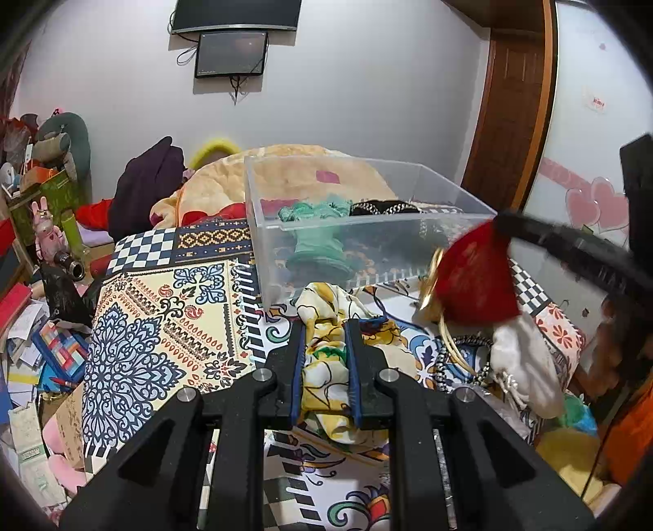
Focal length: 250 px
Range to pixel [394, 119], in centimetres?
161.8 centimetres
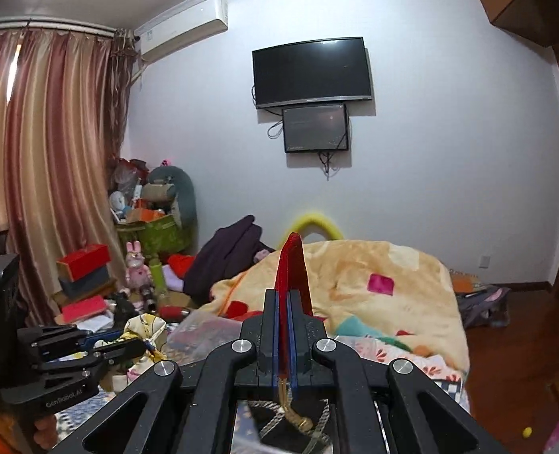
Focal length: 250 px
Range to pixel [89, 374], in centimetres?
11.2 centimetres
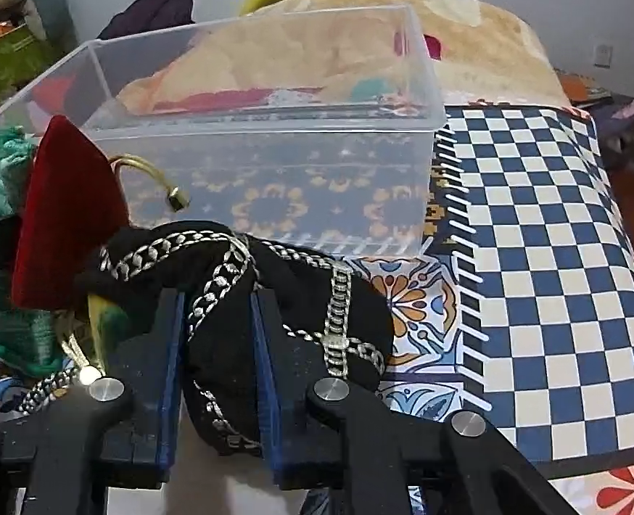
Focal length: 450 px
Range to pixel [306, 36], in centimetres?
28.3 centimetres
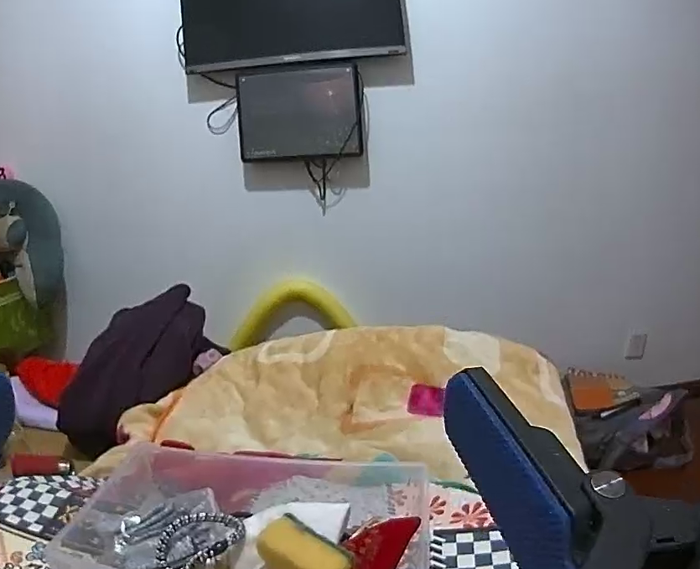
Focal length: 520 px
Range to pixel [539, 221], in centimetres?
167.8 centimetres
